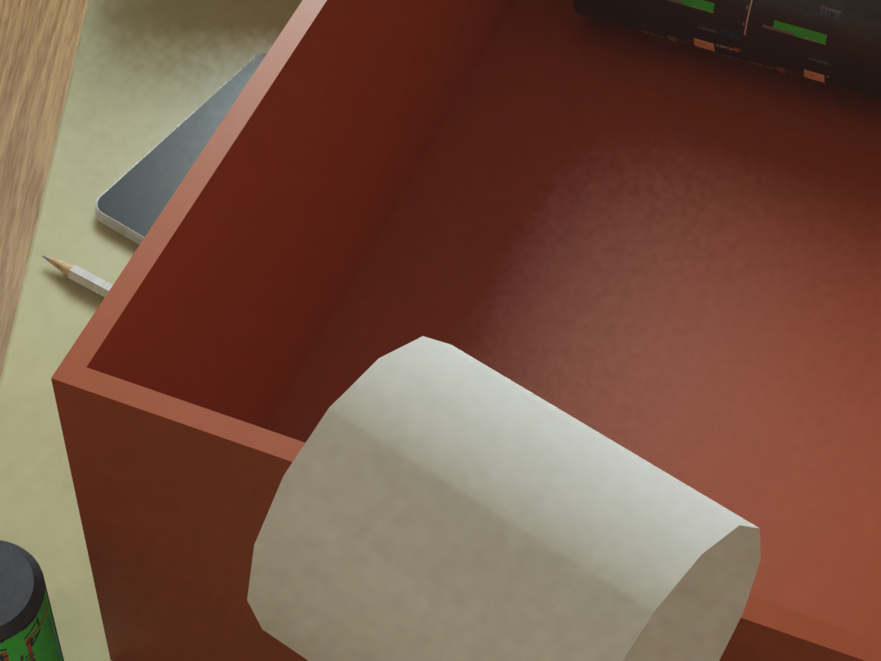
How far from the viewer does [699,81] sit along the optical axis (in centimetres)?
135.5

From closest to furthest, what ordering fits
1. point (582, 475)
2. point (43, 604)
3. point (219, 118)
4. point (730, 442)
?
point (582, 475)
point (43, 604)
point (730, 442)
point (219, 118)

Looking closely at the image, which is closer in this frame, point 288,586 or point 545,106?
point 288,586

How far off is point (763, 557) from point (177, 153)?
40.9 centimetres

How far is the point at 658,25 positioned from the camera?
133.7 cm

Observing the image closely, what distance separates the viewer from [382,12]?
1.166 metres

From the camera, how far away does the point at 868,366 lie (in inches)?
48.09

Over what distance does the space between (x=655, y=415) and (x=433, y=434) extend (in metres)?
0.668

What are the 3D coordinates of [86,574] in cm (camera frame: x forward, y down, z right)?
(114.3, 12.0, -17.5)

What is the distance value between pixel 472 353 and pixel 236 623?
0.823ft

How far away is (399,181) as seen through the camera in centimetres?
128.4

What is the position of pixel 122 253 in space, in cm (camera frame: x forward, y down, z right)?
(127.5, -4.2, -17.5)

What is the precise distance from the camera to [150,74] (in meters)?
1.362

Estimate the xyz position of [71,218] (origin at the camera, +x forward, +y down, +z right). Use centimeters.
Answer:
(129.1, -6.2, -20.5)

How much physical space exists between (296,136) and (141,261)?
0.148 meters

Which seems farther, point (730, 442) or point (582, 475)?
point (730, 442)

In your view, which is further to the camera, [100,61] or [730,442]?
[100,61]

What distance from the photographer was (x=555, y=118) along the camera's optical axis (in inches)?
52.59

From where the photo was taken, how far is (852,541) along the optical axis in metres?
1.152

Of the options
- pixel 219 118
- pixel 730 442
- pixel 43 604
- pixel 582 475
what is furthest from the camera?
pixel 219 118

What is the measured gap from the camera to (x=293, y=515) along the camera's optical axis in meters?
0.545

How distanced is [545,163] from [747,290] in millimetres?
142

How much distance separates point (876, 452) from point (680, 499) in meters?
0.669
